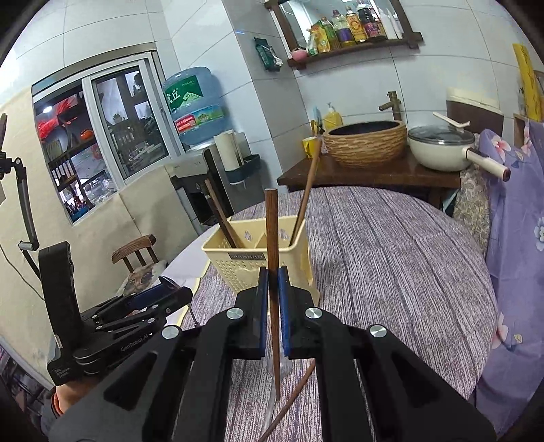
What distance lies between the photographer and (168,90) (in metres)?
0.764

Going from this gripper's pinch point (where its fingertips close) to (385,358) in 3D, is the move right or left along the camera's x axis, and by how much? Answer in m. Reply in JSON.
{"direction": "right", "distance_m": 0.035}

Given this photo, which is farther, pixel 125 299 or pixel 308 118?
pixel 308 118

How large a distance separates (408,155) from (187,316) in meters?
0.981

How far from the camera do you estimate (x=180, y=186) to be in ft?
3.609

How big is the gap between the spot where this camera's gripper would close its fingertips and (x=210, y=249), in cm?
17.3

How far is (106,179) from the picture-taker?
86.8cm

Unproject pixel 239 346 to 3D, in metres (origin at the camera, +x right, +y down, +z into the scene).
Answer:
(-0.012, 0.045, 0.063)

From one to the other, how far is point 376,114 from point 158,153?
122.7cm

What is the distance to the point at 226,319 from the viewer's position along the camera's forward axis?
0.072 m

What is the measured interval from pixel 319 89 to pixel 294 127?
0.954 feet

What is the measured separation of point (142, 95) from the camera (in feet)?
2.914

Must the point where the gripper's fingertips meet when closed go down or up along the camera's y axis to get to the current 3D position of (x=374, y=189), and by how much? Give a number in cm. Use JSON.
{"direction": "up", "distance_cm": 13.1}

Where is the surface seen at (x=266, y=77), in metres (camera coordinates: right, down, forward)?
(-0.033, -0.702, 0.858)

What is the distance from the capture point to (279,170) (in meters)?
1.017

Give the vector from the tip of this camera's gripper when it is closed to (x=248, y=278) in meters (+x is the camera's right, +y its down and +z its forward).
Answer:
(-0.036, 0.046, 0.157)

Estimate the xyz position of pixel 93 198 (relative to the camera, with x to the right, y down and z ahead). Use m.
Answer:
(-0.982, -0.118, 0.830)

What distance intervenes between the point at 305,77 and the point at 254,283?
46.98 inches

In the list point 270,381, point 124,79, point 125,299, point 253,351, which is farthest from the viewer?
point 124,79

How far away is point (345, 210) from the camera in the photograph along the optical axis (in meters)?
0.546

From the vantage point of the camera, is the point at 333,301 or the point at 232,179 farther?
the point at 232,179

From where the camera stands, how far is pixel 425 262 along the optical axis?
304 mm

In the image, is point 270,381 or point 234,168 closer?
point 270,381

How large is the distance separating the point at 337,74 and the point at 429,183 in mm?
771

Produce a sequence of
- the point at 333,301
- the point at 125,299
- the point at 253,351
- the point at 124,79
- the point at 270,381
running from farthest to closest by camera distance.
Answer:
the point at 124,79 → the point at 333,301 → the point at 270,381 → the point at 125,299 → the point at 253,351

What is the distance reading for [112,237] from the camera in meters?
0.807

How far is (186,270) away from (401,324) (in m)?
0.508
